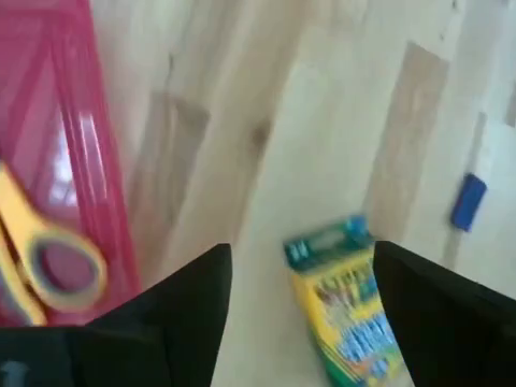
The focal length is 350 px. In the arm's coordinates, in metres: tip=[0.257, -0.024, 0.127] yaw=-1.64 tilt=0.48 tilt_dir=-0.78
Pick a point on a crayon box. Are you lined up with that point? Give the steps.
Crayon box: at (345, 312)
Where the gripper would land: (220, 227)
Error right in the image: about 0.080 m
Error up in the image: about -0.059 m
Image right, in the arm's axes = (cos(yaw), sin(yaw)) = (cos(-1.64), sin(-1.64)) = (-0.069, -0.998)
Image up, in the arm's axes = (-sin(yaw), cos(yaw)) = (0.998, -0.069)
Move = error right * image right + error up * image up = 0.080 * (-0.069, -0.998) + (-0.059) * (0.998, -0.069) = (-0.064, -0.076) m
Goal = tip + move = (0.257, -0.024) + (-0.064, -0.076) = (0.193, -0.100) m
Distance to move = sqrt((-0.064)^2 + (-0.076)^2) = 0.099 m
Lined up (within 0.02 m)? 0.099 >= 0.02, so no
